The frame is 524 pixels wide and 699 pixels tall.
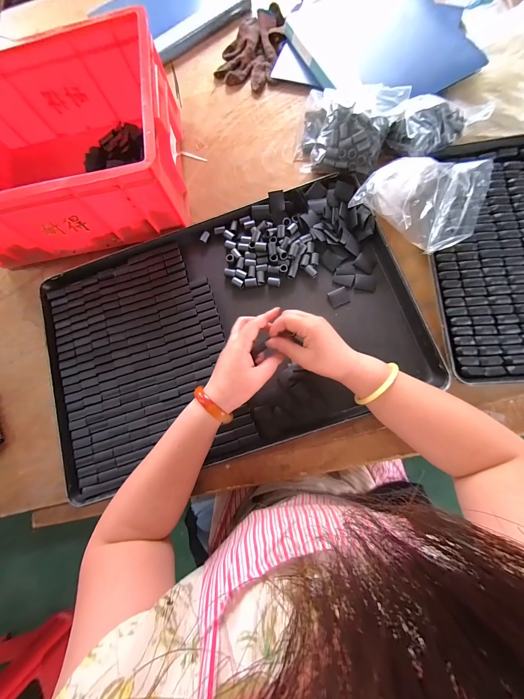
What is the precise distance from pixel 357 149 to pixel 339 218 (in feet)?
0.372

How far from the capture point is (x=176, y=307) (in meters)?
0.443

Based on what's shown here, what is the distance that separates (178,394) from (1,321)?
0.373 m

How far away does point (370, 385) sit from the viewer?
0.329 m

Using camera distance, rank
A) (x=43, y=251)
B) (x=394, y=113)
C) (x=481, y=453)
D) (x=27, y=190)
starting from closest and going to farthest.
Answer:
1. (x=481, y=453)
2. (x=27, y=190)
3. (x=394, y=113)
4. (x=43, y=251)

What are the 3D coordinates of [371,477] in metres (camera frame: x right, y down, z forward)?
(0.198, 0.232, 0.473)

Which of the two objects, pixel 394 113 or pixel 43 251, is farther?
pixel 43 251

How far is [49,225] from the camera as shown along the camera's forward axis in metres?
0.431

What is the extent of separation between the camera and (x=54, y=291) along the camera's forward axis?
1.538 ft

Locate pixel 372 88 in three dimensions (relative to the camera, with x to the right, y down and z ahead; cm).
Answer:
(18.4, -43.6, 43.5)

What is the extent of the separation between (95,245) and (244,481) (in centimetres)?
49.8

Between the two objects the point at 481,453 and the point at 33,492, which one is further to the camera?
the point at 33,492

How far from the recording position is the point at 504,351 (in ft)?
1.237

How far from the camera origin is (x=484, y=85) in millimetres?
469

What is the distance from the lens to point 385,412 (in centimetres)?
34.0

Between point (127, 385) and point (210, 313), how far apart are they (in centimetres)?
18.0

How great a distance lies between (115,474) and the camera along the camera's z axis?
1.337 ft

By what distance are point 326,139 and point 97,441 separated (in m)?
0.619

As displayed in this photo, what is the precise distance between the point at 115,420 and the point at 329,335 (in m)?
0.355

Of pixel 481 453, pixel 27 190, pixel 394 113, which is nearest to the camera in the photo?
pixel 481 453

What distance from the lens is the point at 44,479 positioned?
0.440 m

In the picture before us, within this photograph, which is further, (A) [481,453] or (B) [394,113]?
(B) [394,113]

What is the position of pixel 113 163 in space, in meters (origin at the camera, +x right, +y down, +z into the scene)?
(-0.280, -0.351, 0.492)
